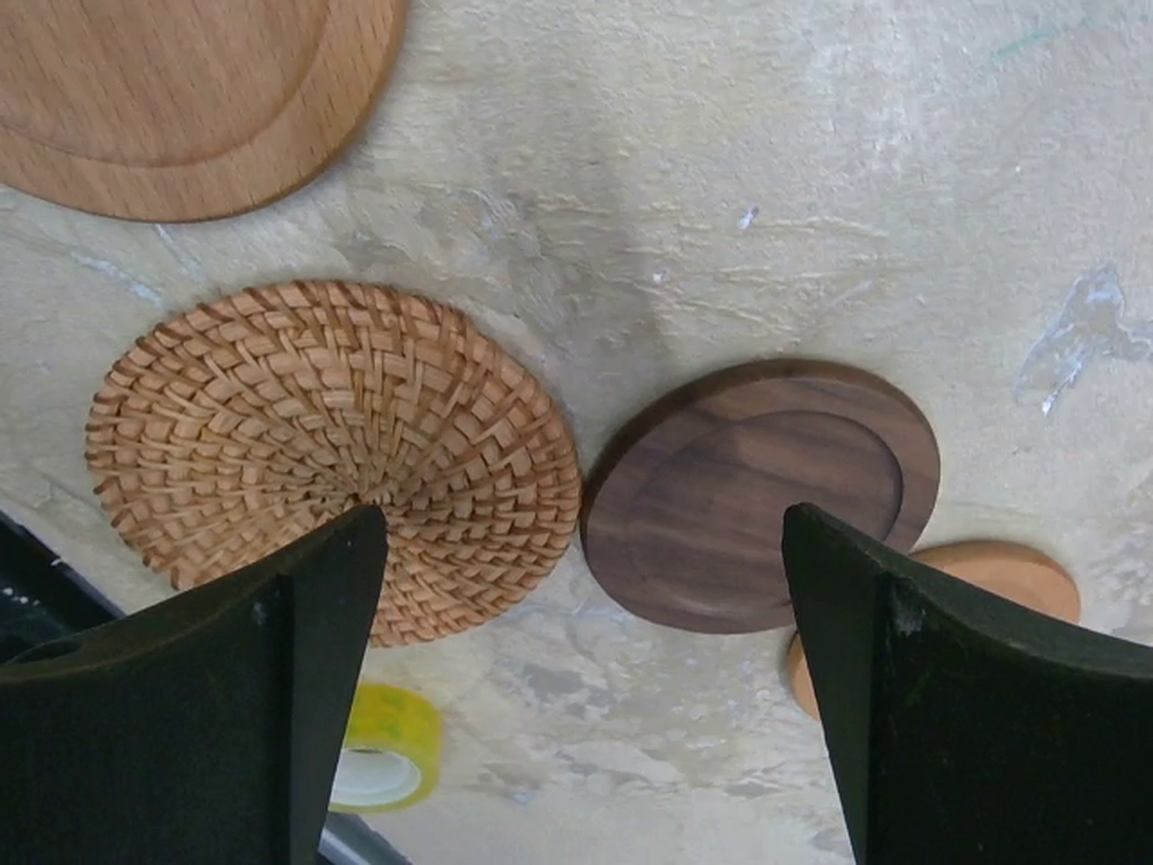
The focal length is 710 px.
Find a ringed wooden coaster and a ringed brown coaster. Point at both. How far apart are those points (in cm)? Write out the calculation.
Ringed wooden coaster: at (1015, 572), depth ≈ 19.8 cm
Ringed brown coaster: at (278, 406), depth ≈ 14.5 cm
Offset in the image plane ≈ 19.0 cm
Depth offset = 19.8 - 14.5 = 5.3 cm
Total distance = sqrt(offset in the image plane^2 + depth offset^2) = sqrt(19.0^2 + 5.3^2) = 19.7 cm
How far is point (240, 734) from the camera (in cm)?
8.8
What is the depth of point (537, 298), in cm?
14.1
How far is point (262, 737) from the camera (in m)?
0.094
